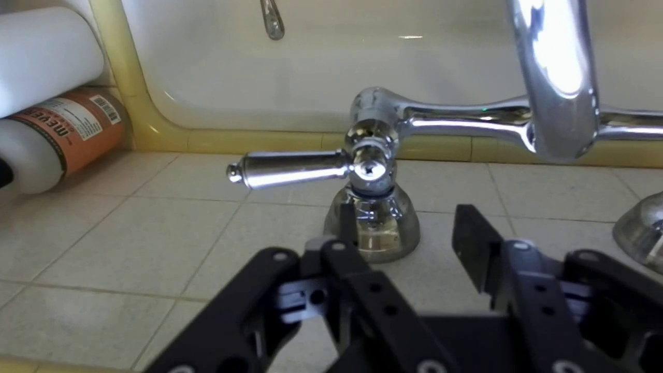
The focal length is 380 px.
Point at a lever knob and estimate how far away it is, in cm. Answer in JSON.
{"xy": [295, 167], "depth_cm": 18.6}
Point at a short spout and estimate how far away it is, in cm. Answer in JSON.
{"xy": [562, 83], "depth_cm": 16.0}
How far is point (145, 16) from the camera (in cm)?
39.1
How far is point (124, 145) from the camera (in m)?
0.426
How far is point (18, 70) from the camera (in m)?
0.300
